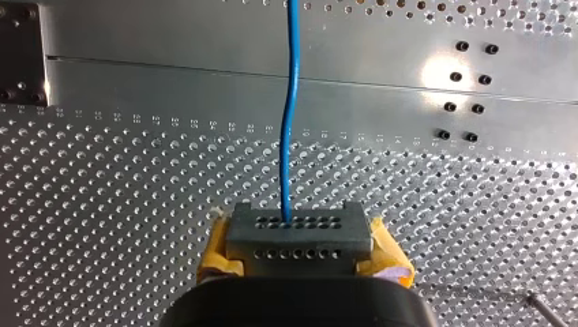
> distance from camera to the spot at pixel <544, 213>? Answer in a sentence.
The camera is 0.469 m from the spot at pixel <544, 213>.
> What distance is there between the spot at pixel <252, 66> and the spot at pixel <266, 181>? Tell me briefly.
approx 0.125 m
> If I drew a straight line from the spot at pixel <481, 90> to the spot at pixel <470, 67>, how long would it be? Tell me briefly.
roughly 0.027 m
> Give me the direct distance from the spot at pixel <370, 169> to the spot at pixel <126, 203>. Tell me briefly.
Roughly 0.276 m in a straight line.
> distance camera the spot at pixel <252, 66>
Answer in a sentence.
The spot at pixel <252, 66> sits about 0.418 m away.
